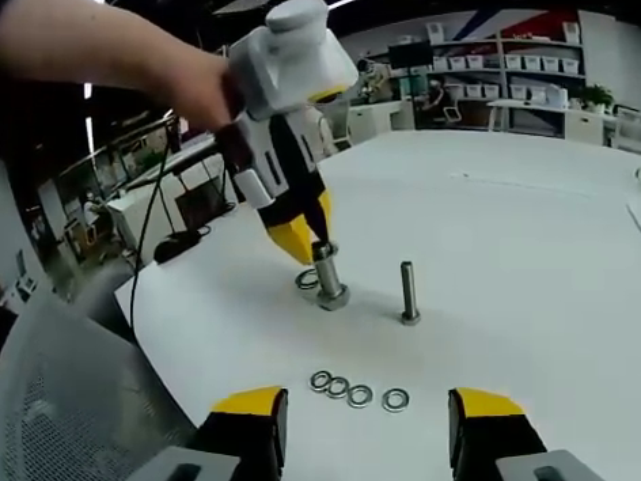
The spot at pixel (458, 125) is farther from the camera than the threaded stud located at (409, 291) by 3.6m.
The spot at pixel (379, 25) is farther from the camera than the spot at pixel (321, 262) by 4.0m.
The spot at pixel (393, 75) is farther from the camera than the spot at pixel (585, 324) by 3.7m.
